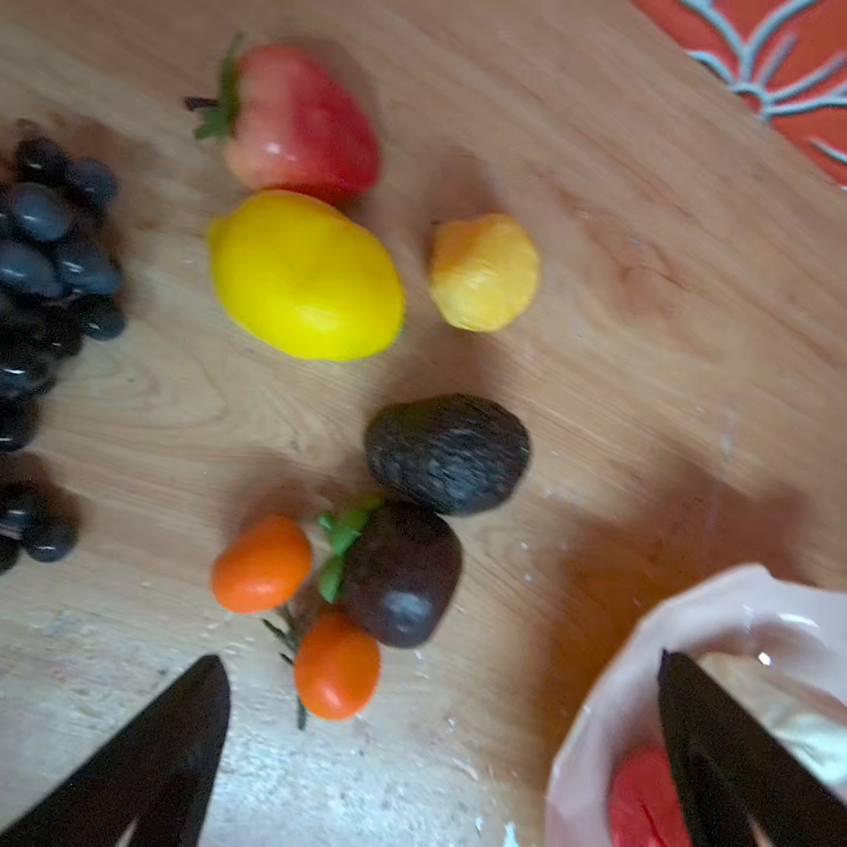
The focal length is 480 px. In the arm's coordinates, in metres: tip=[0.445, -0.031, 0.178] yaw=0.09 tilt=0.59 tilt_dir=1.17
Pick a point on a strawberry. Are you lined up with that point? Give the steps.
Strawberry: at (291, 125)
Going straight down, the gripper lands at: (353, 544)
Error right in the image ≈ -0.029 m
Error up in the image ≈ 0.168 m
Image right, in the arm's axes = (cos(yaw), sin(yaw)) = (cos(0.09), sin(0.09)) = (0.996, 0.090)
Image up, in the arm's axes = (-sin(yaw), cos(yaw)) = (-0.090, 0.996)
Move = error right · image right + error up · image up = -0.029 · (0.996, 0.090) + 0.168 · (-0.090, 0.996) = (-0.044, 0.165) m
New position = tip + move = (0.445, -0.031) + (-0.044, 0.165) = (0.401, 0.134) m
Length of the move = √((-0.044)² + 0.165²) = 0.171 m
Lined up (within 0.02 m)? 0.171 ≥ 0.02, so no
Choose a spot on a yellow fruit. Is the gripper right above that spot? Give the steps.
Yellow fruit: at (305, 274)
Going straight down, the gripper lands at: (353, 544)
Error right in the image ≈ -0.023 m
Error up in the image ≈ 0.105 m
Image right, in the arm's axes = (cos(yaw), sin(yaw)) = (cos(0.09), sin(0.09)) = (0.996, 0.090)
Image up, in the arm's axes = (-sin(yaw), cos(yaw)) = (-0.090, 0.996)
Move = error right · image right + error up · image up = -0.023 · (0.996, 0.090) + 0.105 · (-0.090, 0.996) = (-0.032, 0.103) m
New position = tip + move = (0.445, -0.031) + (-0.032, 0.103) = (0.413, 0.072) m
Length of the move = √((-0.032)² + 0.103²) = 0.108 m
Lined up (within 0.02 m)? 0.108 ≥ 0.02, so no
